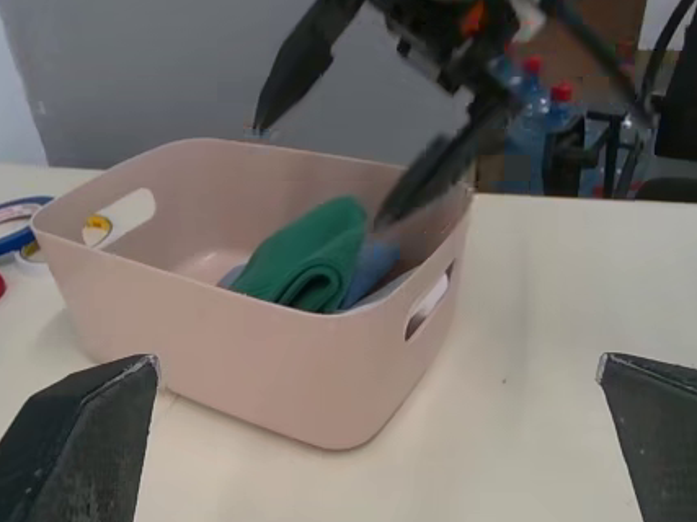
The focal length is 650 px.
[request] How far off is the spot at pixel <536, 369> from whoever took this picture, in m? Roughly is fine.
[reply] about 0.38 m
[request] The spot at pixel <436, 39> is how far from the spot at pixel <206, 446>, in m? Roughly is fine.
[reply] about 0.23 m
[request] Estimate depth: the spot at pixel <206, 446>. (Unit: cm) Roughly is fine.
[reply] about 33 cm
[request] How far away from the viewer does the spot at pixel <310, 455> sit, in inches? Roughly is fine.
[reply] about 13 in
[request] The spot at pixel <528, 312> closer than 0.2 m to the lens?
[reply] no
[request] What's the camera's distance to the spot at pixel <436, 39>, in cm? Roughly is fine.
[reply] about 27 cm
